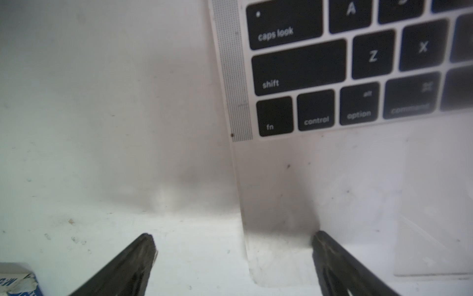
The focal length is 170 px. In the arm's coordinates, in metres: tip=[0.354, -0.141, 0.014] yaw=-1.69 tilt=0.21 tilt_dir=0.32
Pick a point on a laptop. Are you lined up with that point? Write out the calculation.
Laptop: at (347, 78)
Spot straight below the gripper: (235, 229)
Gap right in the picture ≈ 0.048 m
Gap up in the picture ≈ 0.080 m
Picture right, in the arm's axes = (cos(yaw), sin(yaw)) = (cos(-1.69), sin(-1.69)) = (-0.119, -0.993)
Picture up, in the arm's axes = (-sin(yaw), cos(yaw)) = (0.993, -0.119)
Move = gap right × picture right + gap up × picture up = 0.048 × (-0.119, -0.993) + 0.080 × (0.993, -0.119) = (0.074, -0.057) m
Goal = tip + move = (0.354, -0.141) + (0.074, -0.057) = (0.428, -0.198) m
Length of the move = √(0.074² + (-0.057)²) = 0.093 m
Lined up (within 0.02 m)? 0.093 ≥ 0.02, so no
